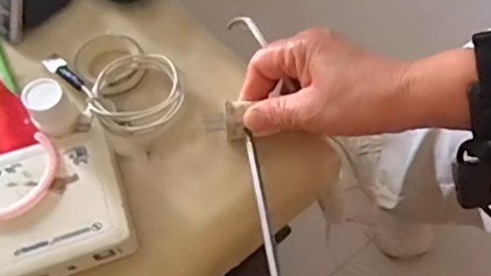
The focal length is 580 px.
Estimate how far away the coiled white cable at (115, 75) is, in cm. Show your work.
Opposite edges: (46, 70), (172, 62)
Actual span ≈ 9.2 cm
Span in the image = √((172 - 46)² + (70 - 62)²) = 126 px
Depth = focal length · actual span / span in the image = 580 · 9.2 / 126 = 42.3 cm
